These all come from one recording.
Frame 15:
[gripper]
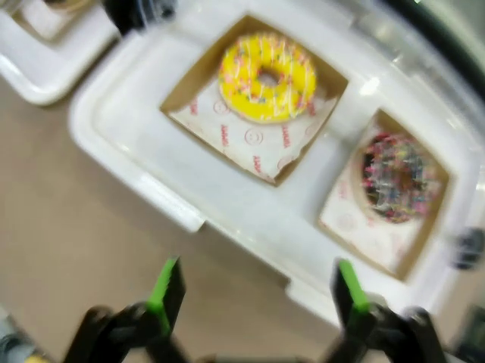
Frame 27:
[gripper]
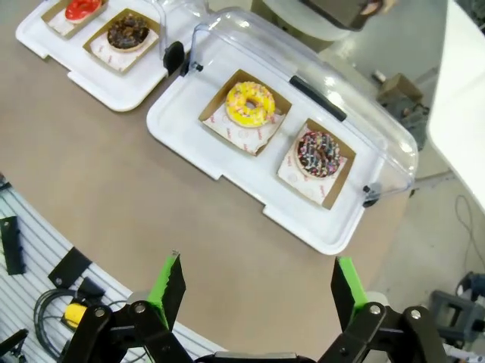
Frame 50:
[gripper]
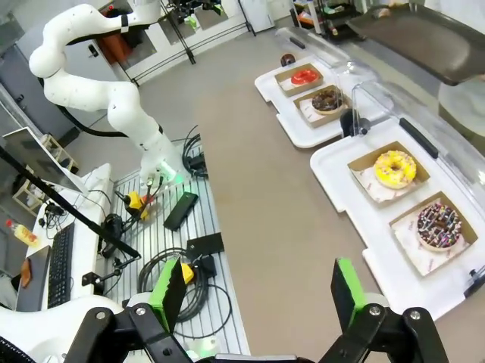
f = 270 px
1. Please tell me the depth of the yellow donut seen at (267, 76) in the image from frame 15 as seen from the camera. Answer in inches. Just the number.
10.0
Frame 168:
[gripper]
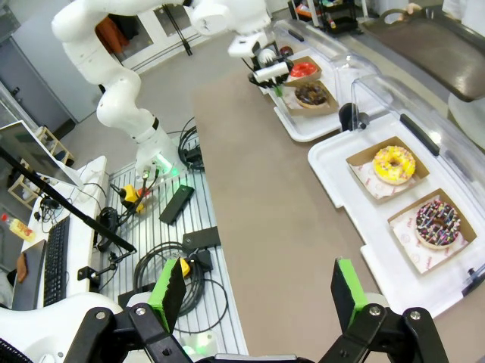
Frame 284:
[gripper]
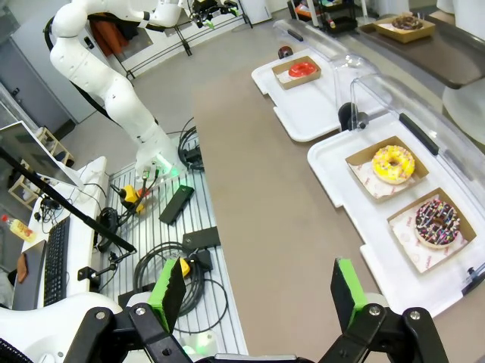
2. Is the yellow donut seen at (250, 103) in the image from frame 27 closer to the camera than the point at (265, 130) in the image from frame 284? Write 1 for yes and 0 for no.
1
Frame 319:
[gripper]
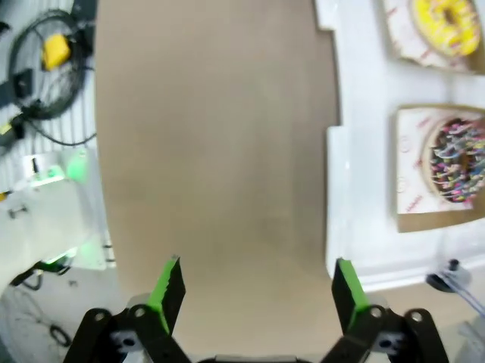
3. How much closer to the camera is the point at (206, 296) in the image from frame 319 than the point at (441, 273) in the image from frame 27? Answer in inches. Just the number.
52.4
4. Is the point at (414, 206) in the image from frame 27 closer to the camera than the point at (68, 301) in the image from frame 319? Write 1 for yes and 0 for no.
0
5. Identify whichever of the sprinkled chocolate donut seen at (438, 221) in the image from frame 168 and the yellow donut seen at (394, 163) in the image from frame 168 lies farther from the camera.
yellow donut
